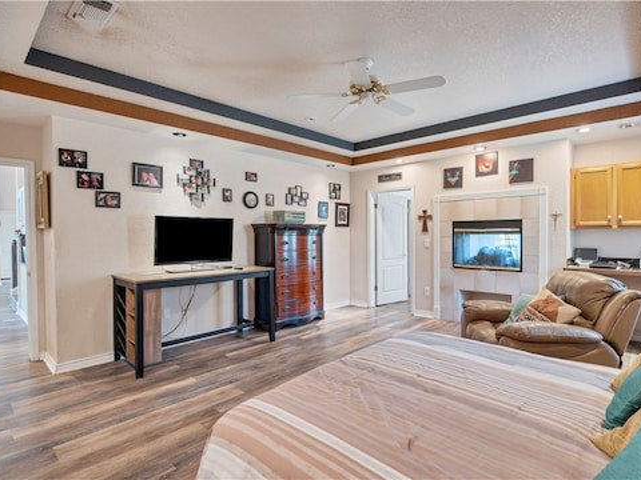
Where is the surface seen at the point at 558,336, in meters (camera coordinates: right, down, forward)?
(1.64, 0.66, 2.39)

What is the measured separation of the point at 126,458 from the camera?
2248 millimetres

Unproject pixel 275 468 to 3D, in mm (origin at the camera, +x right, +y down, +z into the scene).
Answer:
(-129, 680, 1103)

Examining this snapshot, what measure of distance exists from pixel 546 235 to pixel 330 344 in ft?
9.81

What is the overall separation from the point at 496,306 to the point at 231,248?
127 inches

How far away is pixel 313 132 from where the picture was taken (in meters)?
5.07

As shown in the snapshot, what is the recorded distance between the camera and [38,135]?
13.1 feet

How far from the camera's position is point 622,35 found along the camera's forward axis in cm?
247

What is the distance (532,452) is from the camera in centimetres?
107

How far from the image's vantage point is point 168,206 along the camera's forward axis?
4.37 metres

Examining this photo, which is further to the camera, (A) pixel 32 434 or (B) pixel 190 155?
(B) pixel 190 155

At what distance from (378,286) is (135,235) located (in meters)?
3.90

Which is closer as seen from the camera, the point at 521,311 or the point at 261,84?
the point at 521,311

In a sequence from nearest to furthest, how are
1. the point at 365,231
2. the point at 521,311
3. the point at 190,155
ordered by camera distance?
the point at 521,311
the point at 190,155
the point at 365,231

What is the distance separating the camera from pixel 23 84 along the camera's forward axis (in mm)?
3098

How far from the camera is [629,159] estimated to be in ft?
13.2

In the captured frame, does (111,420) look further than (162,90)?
No

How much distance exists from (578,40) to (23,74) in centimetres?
426

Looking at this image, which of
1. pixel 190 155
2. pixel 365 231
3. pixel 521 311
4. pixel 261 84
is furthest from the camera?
pixel 365 231

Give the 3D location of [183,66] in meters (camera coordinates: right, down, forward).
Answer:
(-1.14, -1.47, 3.18)

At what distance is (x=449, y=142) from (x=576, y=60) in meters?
2.00

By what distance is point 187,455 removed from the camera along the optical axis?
2.25 metres

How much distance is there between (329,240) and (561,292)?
380 cm
